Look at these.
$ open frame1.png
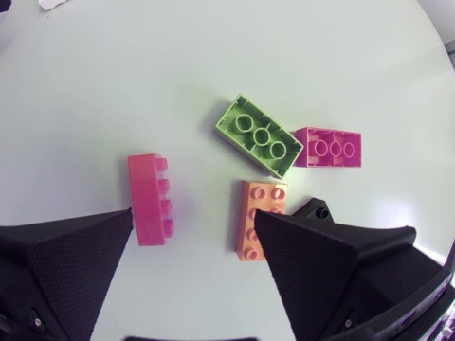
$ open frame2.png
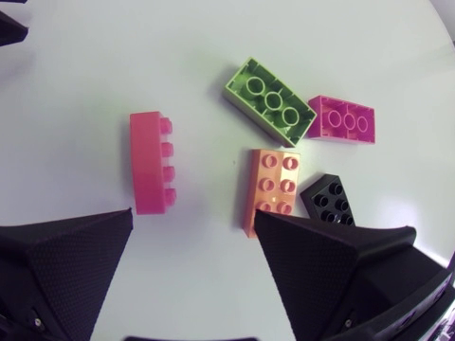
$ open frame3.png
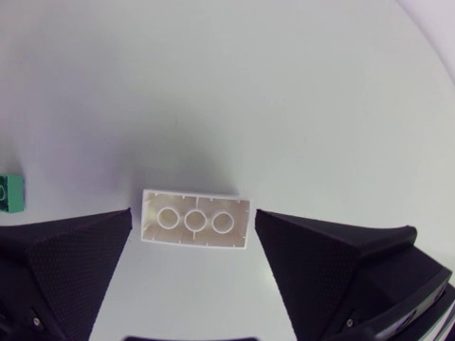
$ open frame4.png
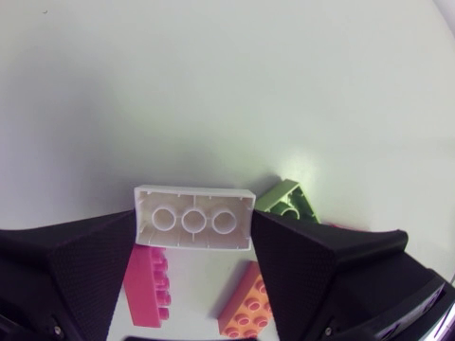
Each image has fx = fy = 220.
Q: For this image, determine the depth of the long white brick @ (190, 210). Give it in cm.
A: ~11.7cm
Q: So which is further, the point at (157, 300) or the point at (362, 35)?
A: The point at (362, 35)
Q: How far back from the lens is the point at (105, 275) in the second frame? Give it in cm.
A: ~7.7cm
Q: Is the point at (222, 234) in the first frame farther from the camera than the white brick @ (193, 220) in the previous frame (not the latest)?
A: Yes
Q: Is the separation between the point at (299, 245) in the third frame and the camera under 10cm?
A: Yes
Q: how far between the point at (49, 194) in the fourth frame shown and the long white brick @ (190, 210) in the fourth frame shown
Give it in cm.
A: ~10.9cm
